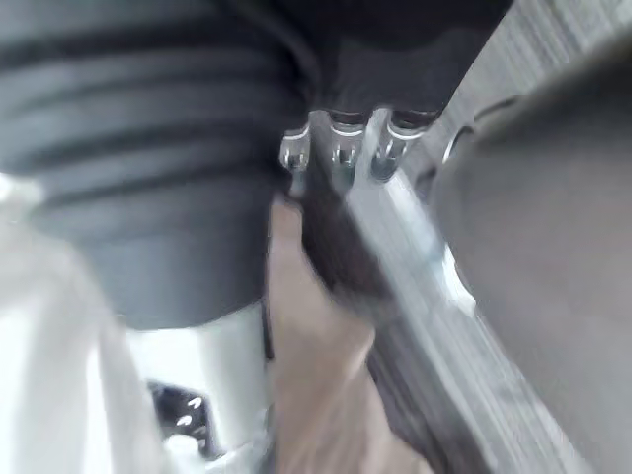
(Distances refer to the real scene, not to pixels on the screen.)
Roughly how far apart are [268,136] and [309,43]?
1.9cm

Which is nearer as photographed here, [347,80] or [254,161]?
[254,161]

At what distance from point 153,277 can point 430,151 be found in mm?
623

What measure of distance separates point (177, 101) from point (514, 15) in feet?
2.346

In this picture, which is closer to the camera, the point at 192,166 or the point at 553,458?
the point at 192,166

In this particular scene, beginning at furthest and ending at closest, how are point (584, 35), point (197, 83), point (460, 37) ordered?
point (584, 35) > point (460, 37) > point (197, 83)

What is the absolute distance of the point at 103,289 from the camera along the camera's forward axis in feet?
0.197

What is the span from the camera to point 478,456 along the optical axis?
1.883 feet

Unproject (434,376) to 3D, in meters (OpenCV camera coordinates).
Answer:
(0.255, 0.257, 0.602)

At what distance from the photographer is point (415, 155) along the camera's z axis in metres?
0.596

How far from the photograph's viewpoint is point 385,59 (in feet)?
0.228

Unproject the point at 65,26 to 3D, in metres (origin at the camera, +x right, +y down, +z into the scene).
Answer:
(-0.030, -0.028, 0.037)

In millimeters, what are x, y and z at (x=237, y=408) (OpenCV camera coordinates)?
(-28, 63, 118)

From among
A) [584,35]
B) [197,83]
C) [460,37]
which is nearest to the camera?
[197,83]

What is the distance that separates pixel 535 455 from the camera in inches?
21.00

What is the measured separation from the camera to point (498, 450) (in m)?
0.559

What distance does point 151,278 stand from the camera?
56mm

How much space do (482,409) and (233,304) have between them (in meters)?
0.678

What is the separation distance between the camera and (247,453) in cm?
12.3

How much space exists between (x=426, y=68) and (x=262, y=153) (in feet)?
0.172

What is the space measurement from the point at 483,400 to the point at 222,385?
63.1 centimetres

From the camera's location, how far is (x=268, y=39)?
46 millimetres
